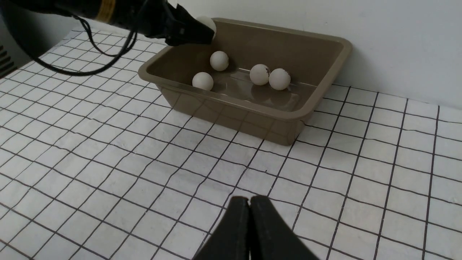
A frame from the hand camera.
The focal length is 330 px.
Input: How wide should I open the fingers to get around the ball at 260,71?
A: 38 millimeters
B: 59 millimeters
C: 24 millimeters
Output: A
Input: Which is closer: the ball at 260,71, the grid cloth?
A: the ball
B: the grid cloth
Output: B
